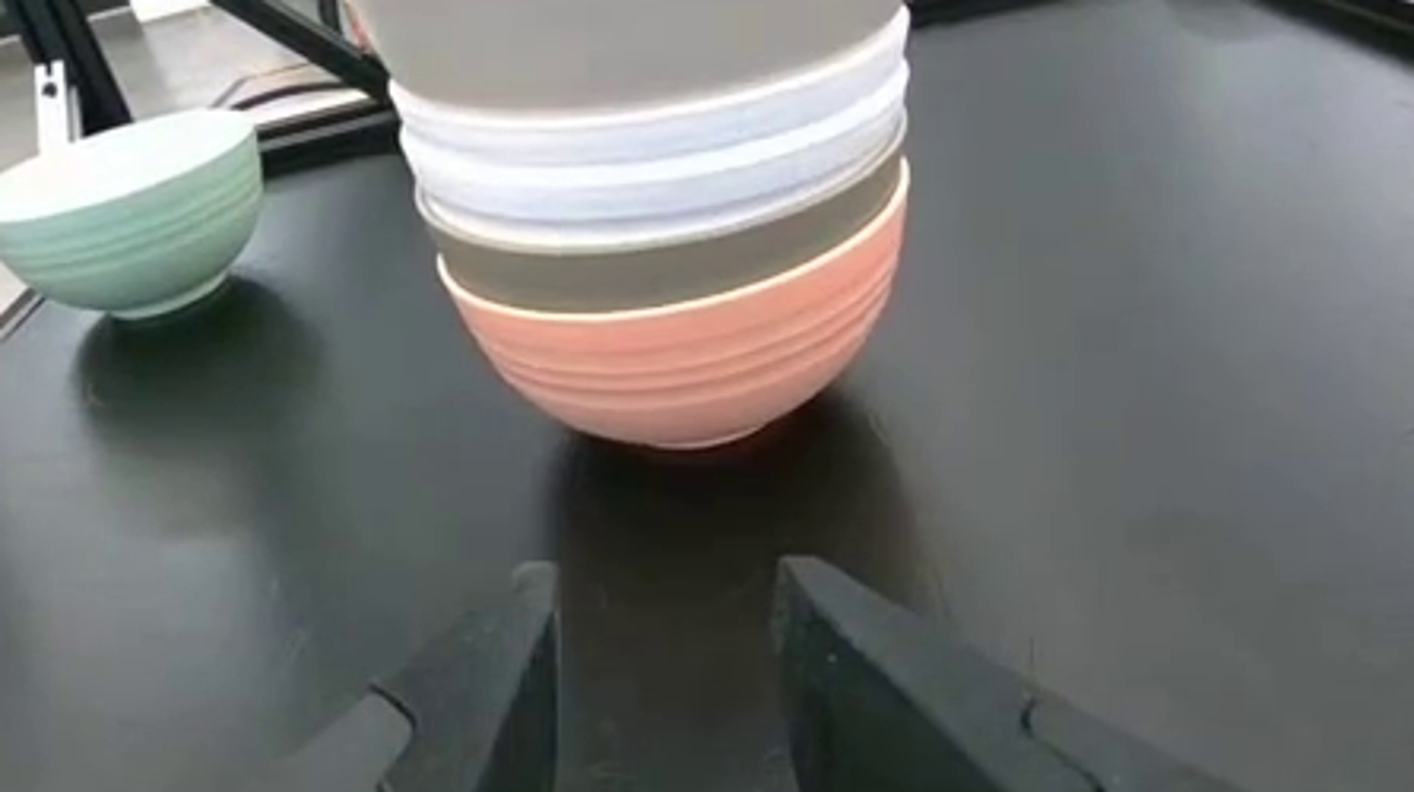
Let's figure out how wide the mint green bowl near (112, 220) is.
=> 0.129 metres.
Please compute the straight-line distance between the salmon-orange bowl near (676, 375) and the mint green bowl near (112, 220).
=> 0.319 metres.
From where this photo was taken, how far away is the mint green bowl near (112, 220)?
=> 0.475 metres.
